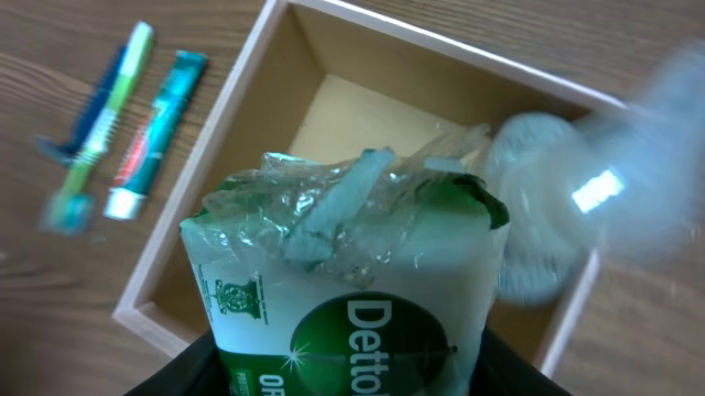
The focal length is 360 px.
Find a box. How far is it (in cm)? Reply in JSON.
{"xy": [348, 81], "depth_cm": 28.2}
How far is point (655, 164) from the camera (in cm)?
24.0
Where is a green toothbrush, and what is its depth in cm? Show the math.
Position in the image: (69, 208)
Edge pixels: (59, 232), (148, 25)
Size in pixels = √((148 − 59)² + (232 − 25)²) = 225 px
True size ≈ 20.0 cm
Depth = focal length × true size / size in pixels = 360 × 20.0 / 225 = 32.0 cm
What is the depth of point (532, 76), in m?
0.171
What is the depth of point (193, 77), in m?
0.296
